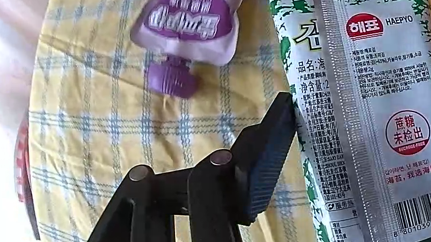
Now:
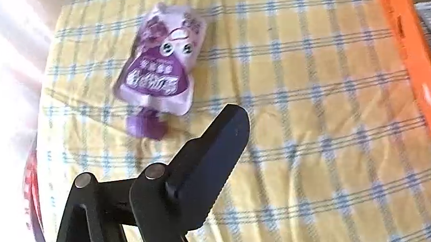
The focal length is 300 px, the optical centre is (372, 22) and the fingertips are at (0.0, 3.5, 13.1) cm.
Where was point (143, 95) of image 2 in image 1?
[170, 39]
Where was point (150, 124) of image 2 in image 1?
[176, 77]
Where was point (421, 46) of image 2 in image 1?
out of view
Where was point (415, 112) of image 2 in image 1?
out of view
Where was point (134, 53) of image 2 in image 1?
out of view
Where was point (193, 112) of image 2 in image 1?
[235, 63]
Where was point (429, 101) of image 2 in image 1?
out of view
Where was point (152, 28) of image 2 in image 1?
out of view
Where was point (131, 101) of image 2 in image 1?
[153, 47]
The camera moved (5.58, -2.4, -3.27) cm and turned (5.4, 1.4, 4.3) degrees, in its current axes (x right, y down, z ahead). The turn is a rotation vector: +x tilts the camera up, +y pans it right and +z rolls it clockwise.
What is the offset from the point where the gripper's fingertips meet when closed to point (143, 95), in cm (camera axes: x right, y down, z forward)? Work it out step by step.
Same point in image 1: (170, 39)
Lens distortion: too large to triangulate
Depth by eye ~ 18.3 cm
Right of the camera ~ -18.4 cm
Down from the camera ~ 5.8 cm
Offset = (right, down, depth) - fingertips = (-18.4, 5.8, 18.3) - (0.0, 3.5, 13.1) = (-18.4, 2.3, 5.2) cm
Would the fingertips close on that exact spot? no
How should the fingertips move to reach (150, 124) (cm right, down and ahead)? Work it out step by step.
Same point in image 1: (176, 77)
Lens distortion: too large to triangulate
Depth by eye ~ 17.3 cm
Right of the camera ~ -17.0 cm
Down from the camera ~ 7.8 cm
Offset = (right, down, depth) - fingertips = (-17.0, 7.8, 17.3) - (0.0, 3.5, 13.1) = (-17.0, 4.3, 4.2) cm
Would the fingertips close on that exact spot? no
